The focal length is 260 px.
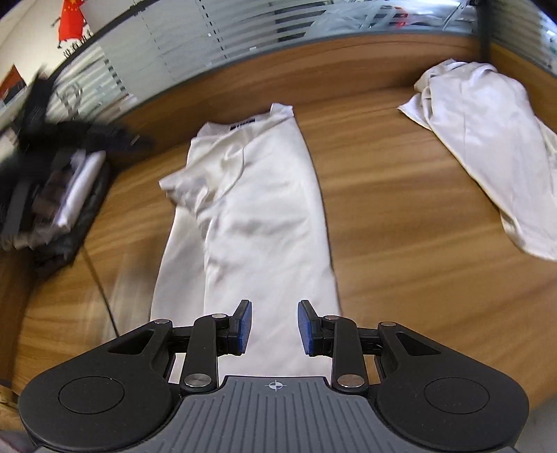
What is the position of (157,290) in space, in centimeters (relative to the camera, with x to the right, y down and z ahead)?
(-15.4, 6.2, 30.3)

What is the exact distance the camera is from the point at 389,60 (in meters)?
0.41

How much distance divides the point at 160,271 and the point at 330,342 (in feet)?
0.95

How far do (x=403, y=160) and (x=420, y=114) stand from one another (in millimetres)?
131

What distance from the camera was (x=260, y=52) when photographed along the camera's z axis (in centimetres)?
40.1

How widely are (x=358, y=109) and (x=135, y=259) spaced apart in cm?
46.1

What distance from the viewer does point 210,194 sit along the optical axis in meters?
0.38

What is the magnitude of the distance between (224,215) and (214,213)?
18 mm

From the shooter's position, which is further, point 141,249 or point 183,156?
point 183,156

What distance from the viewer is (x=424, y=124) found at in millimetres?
344

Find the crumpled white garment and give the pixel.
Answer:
(494, 139)

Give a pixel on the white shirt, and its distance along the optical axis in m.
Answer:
[251,209], 0.333 m

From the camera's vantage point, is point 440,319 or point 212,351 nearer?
point 212,351

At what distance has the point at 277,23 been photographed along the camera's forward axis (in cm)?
35.7

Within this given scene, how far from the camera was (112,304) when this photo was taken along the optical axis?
1.038 feet

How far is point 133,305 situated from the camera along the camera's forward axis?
0.998ft

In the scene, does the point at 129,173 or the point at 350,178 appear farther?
the point at 129,173

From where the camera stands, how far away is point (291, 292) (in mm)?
250

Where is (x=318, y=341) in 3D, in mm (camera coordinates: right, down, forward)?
(15, 36, 89)
